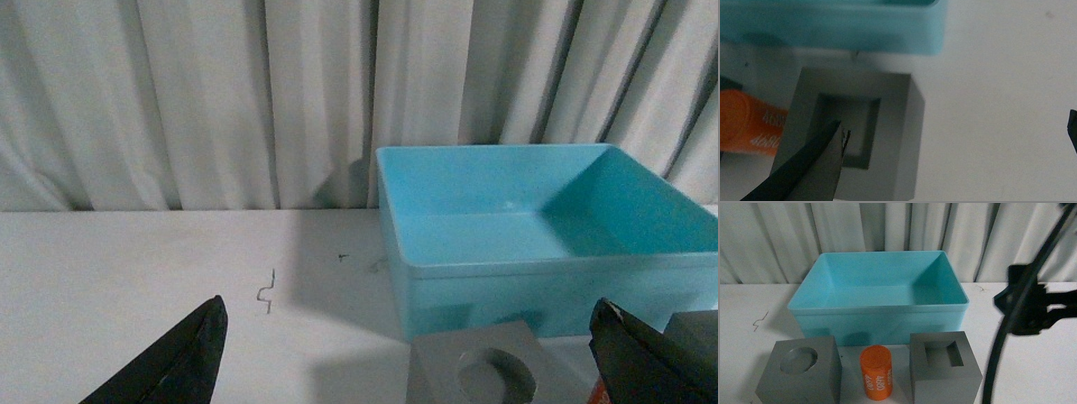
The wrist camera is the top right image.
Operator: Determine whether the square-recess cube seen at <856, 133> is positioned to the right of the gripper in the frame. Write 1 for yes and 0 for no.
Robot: 0
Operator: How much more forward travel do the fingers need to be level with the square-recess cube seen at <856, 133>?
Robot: Approximately 8.0 cm.
